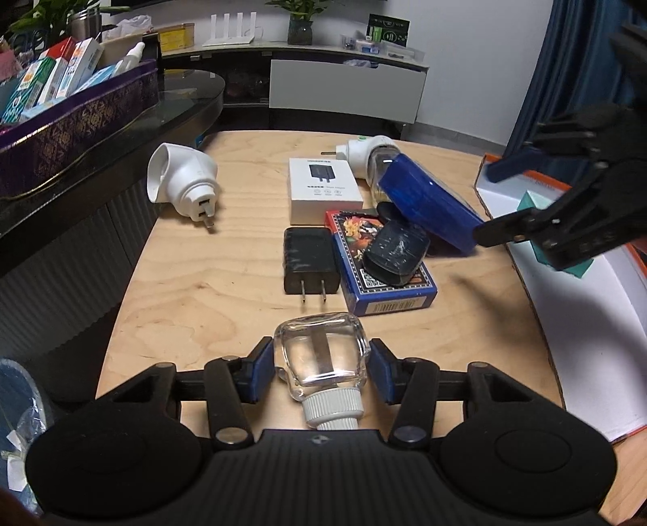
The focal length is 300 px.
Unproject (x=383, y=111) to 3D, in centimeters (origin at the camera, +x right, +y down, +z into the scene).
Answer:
(24.9, -67.4, 108.3)

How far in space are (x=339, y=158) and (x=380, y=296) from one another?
17.2cm

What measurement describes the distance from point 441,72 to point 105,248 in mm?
1707

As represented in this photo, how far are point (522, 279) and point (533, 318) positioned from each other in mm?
43

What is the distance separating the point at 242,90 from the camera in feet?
3.582

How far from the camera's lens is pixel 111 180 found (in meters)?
0.196

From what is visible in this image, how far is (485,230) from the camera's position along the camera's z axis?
0.178 metres

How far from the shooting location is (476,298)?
214 millimetres

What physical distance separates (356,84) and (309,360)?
1171 millimetres

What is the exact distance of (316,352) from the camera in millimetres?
135

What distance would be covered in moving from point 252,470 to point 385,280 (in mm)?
151

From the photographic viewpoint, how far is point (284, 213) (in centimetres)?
25.7

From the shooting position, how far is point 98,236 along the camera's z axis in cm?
26.6

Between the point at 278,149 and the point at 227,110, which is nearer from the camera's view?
the point at 278,149

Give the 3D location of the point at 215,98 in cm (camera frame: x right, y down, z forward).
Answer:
(-13.9, -23.0, 32.4)

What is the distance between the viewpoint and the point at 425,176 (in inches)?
7.76

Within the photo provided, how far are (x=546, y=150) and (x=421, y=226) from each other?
0.396ft

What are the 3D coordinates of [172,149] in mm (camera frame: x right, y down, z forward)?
(-120, -101, 204)

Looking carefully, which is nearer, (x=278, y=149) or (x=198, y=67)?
(x=278, y=149)

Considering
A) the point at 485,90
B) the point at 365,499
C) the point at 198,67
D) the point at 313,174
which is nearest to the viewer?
the point at 365,499

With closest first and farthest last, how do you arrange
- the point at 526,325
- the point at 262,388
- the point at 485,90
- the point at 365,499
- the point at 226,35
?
the point at 365,499, the point at 262,388, the point at 526,325, the point at 226,35, the point at 485,90

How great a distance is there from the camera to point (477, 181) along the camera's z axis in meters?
0.332

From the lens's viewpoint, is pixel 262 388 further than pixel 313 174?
No
